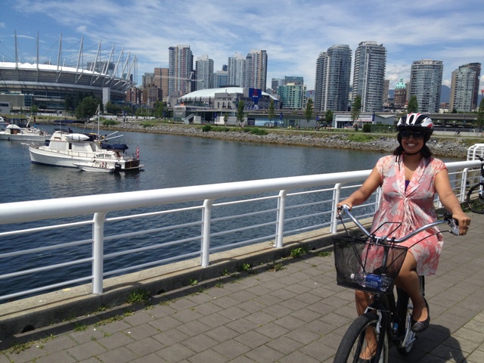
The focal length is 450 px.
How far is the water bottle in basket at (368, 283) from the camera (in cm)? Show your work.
Edges: (350, 278), (392, 282)
True size ≈ 25.6 cm
Size in pixels = sqrt((392 - 350)^2 + (282 - 278)^2) = 42 px
Depth = focal length * true size / size in pixels = 450 * 25.6 / 42 = 274.3 cm
